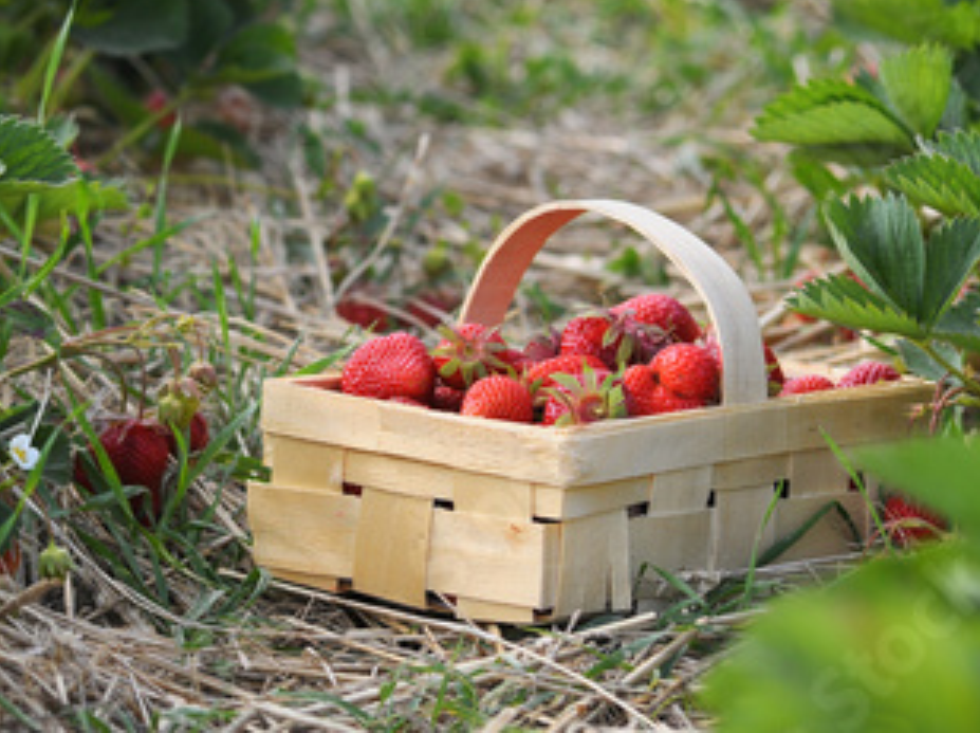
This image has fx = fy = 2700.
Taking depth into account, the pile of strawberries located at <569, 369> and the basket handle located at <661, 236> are 60 millimeters apart.
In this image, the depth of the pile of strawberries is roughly 948 millimeters.
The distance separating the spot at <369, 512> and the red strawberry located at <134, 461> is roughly 91 millimeters.
